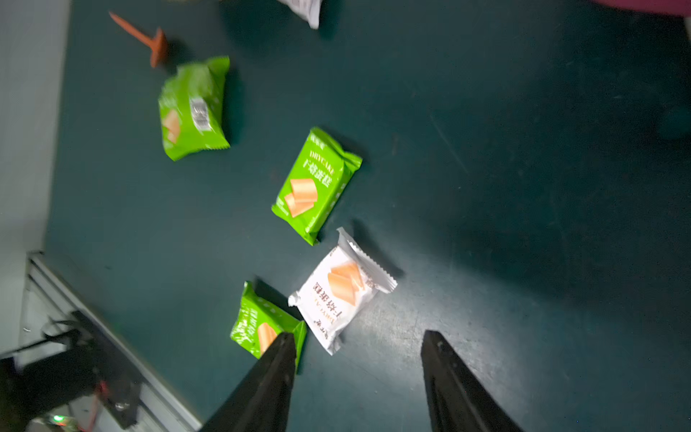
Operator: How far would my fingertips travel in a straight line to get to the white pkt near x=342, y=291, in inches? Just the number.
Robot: 3.3
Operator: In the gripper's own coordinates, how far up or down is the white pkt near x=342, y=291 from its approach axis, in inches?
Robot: down: 1.6
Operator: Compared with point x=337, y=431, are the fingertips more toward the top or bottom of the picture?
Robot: top
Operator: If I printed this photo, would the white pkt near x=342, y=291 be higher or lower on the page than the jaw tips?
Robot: higher
